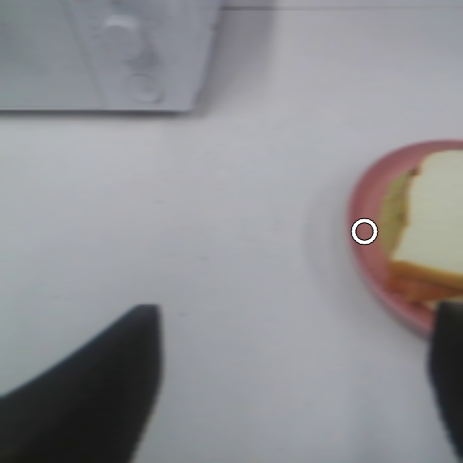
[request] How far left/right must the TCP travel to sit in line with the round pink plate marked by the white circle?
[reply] 6.6 centimetres to the right, more or less.
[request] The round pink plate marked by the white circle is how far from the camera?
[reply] 42.5 centimetres.
